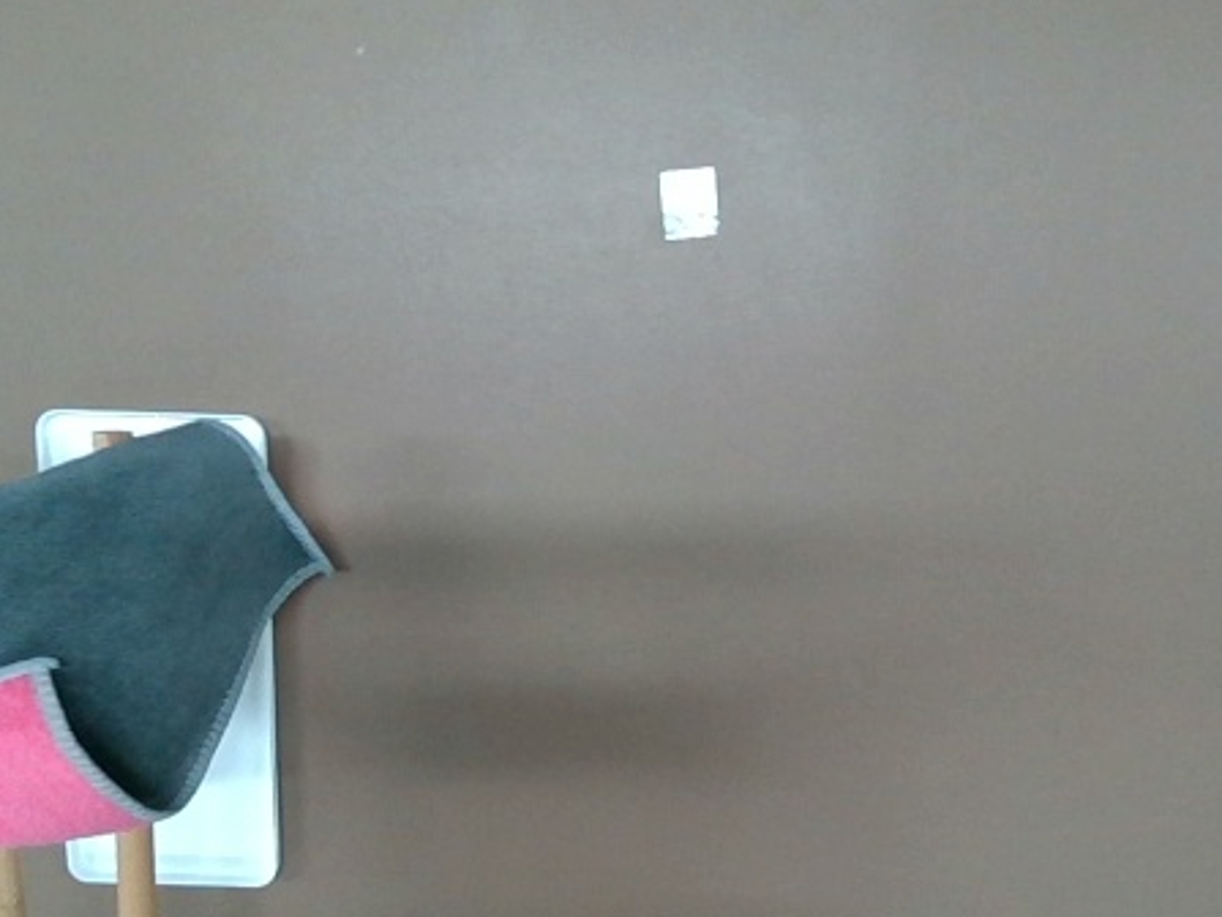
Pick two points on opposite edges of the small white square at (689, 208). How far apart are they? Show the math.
Actual size ≈ 3.0 cm
Edge pixels: (686, 171), (692, 239)
Apparent size = sqrt((692 - 686)^2 + (239 - 171)^2) = 68 px
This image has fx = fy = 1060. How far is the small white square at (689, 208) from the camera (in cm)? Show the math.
Distance from the camera = focal length * actual size / apparent size = 1060 * 3.0 / 68 = 46.8 cm
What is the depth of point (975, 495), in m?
0.514
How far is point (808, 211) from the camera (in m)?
0.486
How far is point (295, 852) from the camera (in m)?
0.543
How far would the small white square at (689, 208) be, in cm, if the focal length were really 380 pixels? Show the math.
Distance from the camera = focal length * actual size / apparent size = 380 * 3.0 / 68 = 16.8 cm
